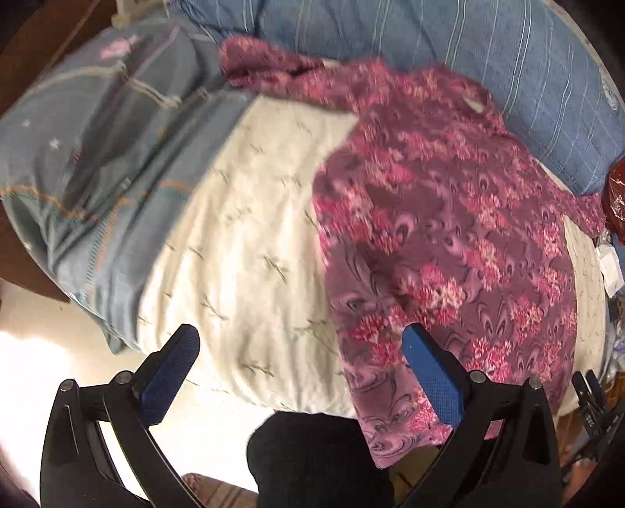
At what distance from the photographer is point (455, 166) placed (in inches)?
8.62

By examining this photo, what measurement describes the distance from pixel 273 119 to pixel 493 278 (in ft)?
0.95

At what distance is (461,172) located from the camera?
21.7 centimetres

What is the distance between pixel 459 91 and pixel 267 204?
36.8cm

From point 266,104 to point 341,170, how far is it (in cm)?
14.2

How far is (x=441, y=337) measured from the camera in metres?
0.17

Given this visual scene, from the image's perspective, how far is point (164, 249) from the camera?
17.4cm

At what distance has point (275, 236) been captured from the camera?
181 mm

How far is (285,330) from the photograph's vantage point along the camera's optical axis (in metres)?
0.16

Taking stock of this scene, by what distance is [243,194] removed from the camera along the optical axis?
7.49 inches

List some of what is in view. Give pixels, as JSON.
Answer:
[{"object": "grey-blue blanket", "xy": [98, 164]}]

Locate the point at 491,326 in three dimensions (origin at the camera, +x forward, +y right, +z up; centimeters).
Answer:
(17.1, 17.8, -6.6)

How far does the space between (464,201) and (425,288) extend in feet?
0.37

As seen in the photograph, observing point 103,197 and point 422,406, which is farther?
point 103,197

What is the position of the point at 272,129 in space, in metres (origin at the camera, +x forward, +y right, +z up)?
(0.222, -0.035, 0.132)

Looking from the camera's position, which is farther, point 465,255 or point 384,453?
point 465,255

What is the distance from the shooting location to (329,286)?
0.17m
